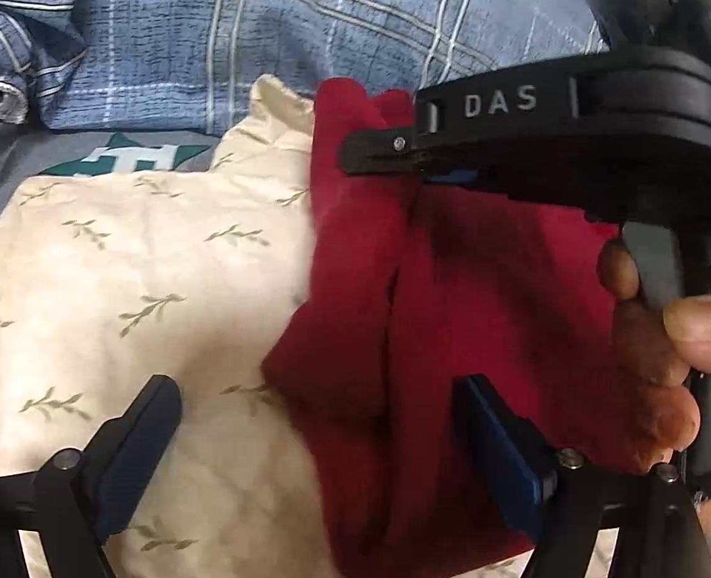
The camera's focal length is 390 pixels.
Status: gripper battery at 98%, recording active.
Prompt: What's the depth of the dark red garment near (x=463, y=315) in this frame?
Response: 13.0 cm

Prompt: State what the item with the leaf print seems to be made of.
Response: It seems to be made of woven fabric, perhaps cotton.

Prompt: What's the distance from my viewpoint to point (x=131, y=207)?
Response: 15.1 cm

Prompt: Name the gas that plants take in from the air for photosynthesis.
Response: Carbon dioxide

Prompt: Point (x=581, y=31) farther than the spot near (x=119, y=303) by?
Response: 12.1 cm

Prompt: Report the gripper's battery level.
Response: 98%

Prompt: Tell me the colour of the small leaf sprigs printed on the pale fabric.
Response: The leaf sprigs are olive green.

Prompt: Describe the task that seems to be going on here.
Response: Handling cloth items with grippers

